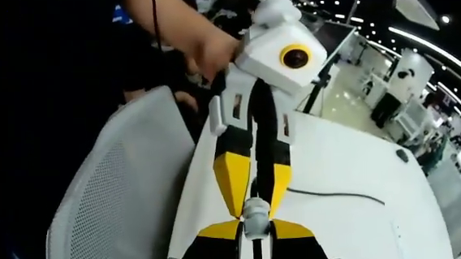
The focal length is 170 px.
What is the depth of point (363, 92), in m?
3.540
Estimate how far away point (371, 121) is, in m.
2.842
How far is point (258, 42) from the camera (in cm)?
11.4
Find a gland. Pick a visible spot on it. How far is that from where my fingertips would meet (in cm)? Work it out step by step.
Where the fingertips would meet: at (254, 215), depth: about 12.5 cm
Gland: at (256, 215), depth: about 11.2 cm
Ahead = object depth - fingertip depth = 11.2 - 12.5 = -1.3 cm
Right of the fingertips: about 0.0 cm
Down from the fingertips: about -0.7 cm
Straight-line distance = sqrt(ahead^2 + right^2 + down^2) = sqrt((-1.3)^2 + 0.0^2 + (-0.7)^2) = 1.5 cm
